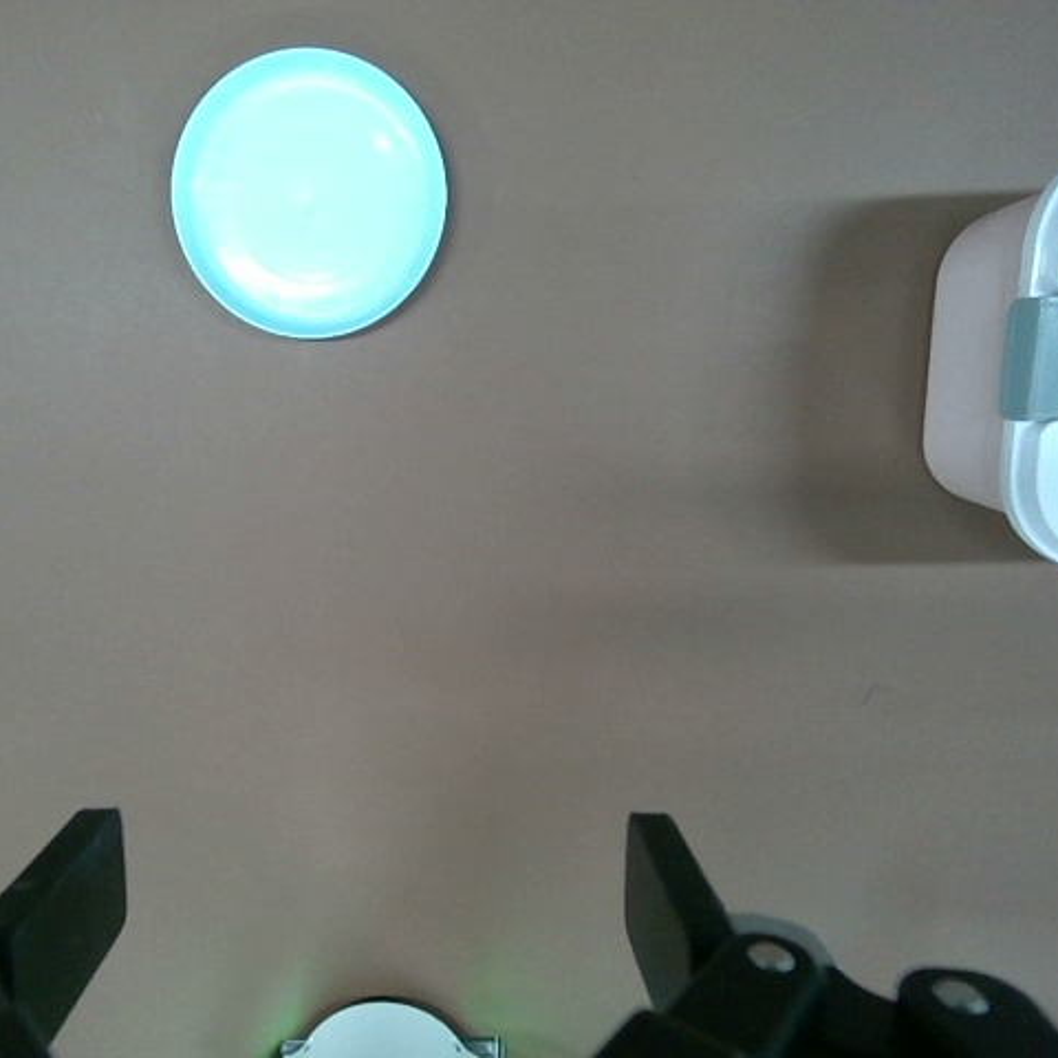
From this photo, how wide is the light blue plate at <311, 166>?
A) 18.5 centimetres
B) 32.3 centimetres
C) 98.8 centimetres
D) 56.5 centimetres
A) 18.5 centimetres
